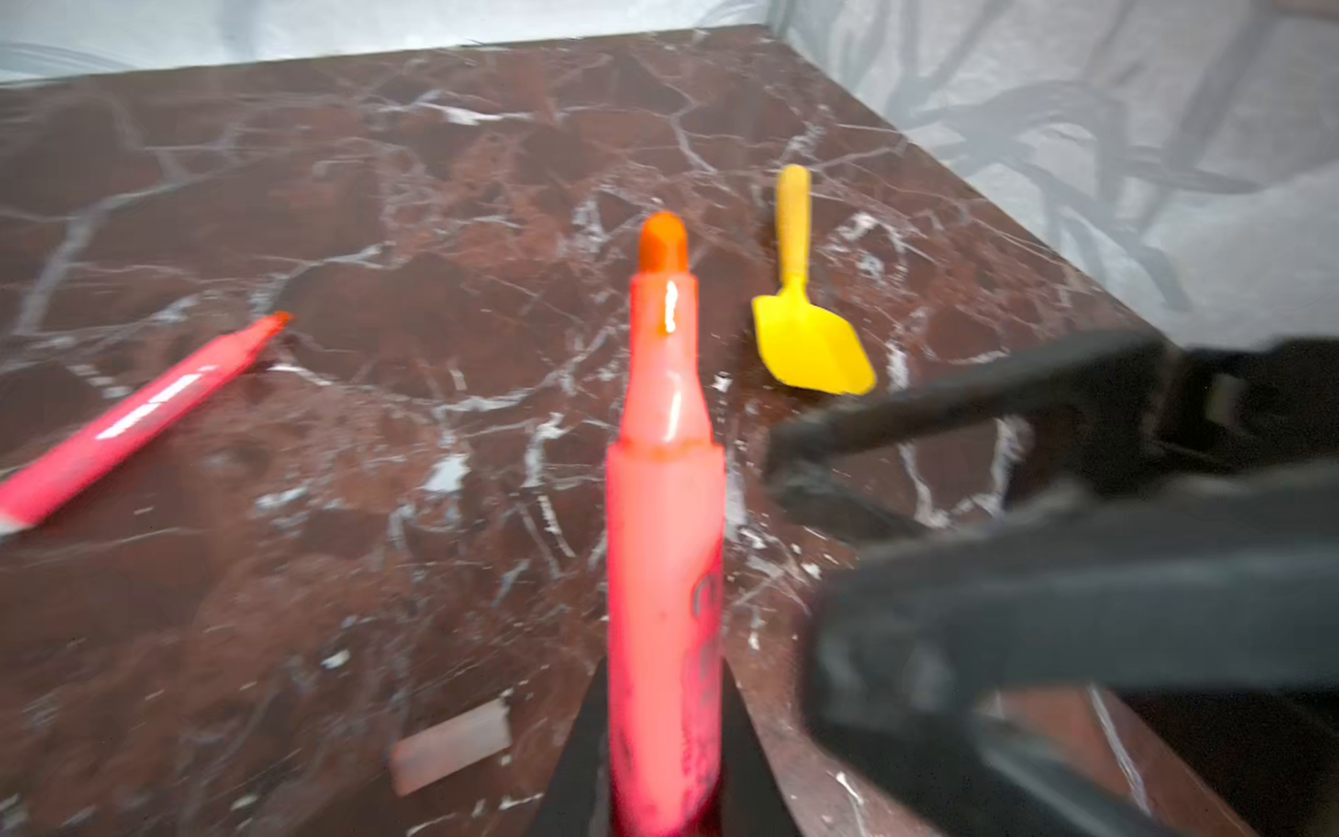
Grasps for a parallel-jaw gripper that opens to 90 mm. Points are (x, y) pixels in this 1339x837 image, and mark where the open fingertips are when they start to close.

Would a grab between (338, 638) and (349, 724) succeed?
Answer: No

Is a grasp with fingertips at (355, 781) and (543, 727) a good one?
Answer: Yes

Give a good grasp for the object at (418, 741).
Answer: [[445, 687], [463, 808]]

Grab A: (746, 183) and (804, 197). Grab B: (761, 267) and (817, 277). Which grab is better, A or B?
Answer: B

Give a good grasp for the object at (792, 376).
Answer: [[764, 282], [815, 294]]

